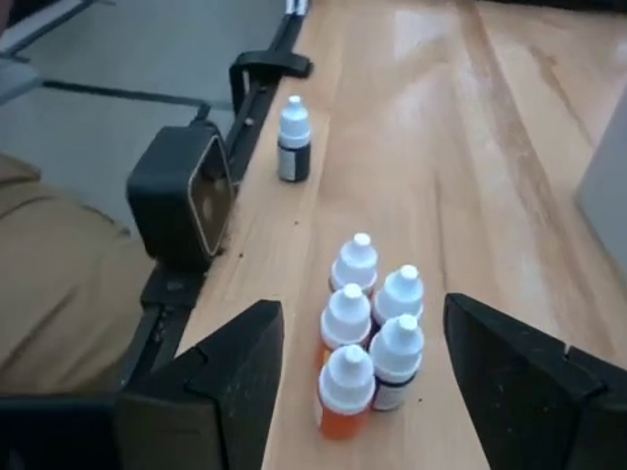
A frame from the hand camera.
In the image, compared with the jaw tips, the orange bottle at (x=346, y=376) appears lower.
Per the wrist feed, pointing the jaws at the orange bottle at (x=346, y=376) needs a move down.
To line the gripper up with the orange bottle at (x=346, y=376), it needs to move 0.4 cm to the left.
